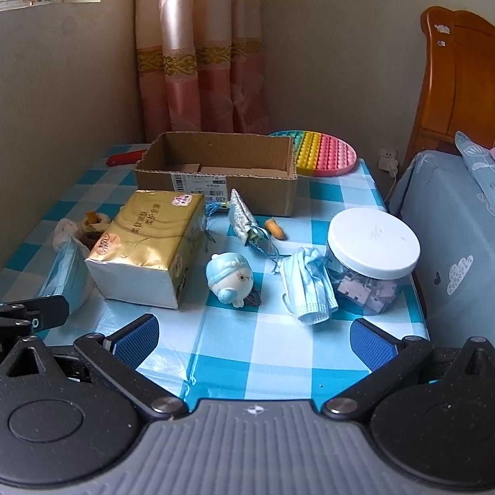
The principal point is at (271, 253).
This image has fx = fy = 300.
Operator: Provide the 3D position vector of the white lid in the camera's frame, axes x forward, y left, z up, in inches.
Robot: 10.6, -4.3, 0.0
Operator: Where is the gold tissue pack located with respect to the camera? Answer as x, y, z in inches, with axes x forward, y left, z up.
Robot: 11.0, 4.1, 0.3
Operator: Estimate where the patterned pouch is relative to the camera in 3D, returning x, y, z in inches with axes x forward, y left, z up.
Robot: 13.9, 0.6, 1.6
